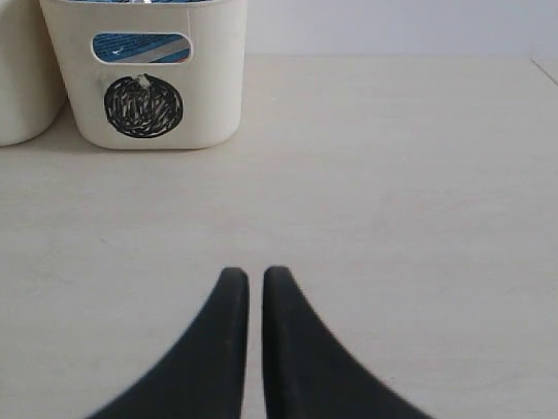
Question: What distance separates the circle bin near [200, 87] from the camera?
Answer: About 43.4 cm.

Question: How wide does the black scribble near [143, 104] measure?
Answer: About 6.5 cm.

